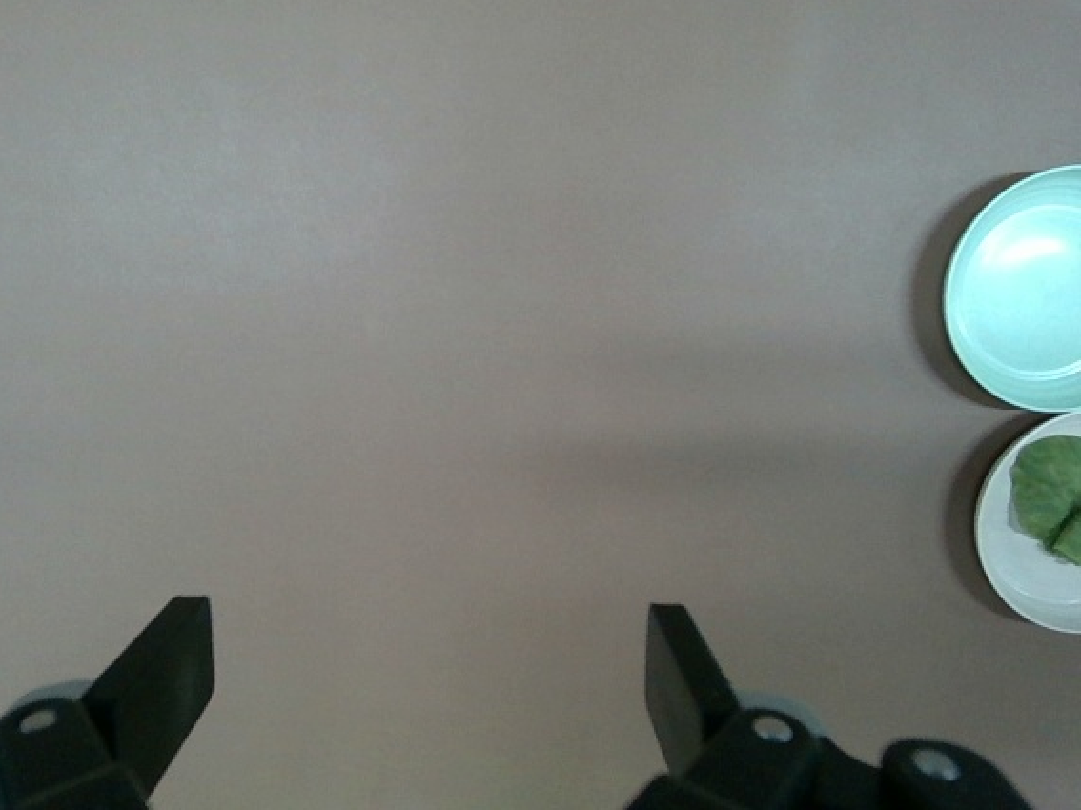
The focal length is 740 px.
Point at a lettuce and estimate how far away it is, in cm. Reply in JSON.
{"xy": [1053, 490], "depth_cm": 61.3}
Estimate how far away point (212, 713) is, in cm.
65.8
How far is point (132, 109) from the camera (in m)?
0.590
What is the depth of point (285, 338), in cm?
61.4
